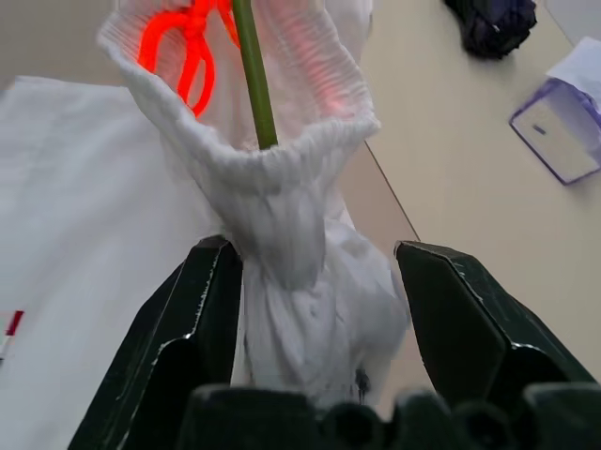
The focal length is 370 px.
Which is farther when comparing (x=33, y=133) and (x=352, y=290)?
(x=33, y=133)

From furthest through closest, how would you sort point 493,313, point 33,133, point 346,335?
point 33,133
point 346,335
point 493,313

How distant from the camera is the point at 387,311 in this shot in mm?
96

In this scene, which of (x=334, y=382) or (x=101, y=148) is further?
(x=101, y=148)

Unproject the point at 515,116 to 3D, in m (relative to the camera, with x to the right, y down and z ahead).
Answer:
(0.226, -0.111, 0.386)

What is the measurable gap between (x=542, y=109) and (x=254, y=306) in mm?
395

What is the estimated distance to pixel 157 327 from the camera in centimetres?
6.2

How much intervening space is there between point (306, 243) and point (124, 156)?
197mm

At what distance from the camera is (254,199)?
7.3 cm

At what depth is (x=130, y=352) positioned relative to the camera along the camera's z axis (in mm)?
60

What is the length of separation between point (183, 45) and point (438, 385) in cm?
10.8

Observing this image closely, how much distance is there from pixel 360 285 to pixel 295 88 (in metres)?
0.063

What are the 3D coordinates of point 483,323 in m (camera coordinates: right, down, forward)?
(0.032, 0.017, 0.063)

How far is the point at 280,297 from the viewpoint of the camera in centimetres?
8.5

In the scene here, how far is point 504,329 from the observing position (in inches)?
2.37

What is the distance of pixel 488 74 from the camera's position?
416 millimetres

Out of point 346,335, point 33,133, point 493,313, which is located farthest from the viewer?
point 33,133

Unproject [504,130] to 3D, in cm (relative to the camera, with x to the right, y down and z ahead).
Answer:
(21.7, -9.7, 38.8)

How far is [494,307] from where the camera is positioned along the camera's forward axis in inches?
2.52

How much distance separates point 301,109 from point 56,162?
185mm

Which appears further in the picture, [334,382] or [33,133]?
[33,133]

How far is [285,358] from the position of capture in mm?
82

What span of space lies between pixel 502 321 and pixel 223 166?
54 mm
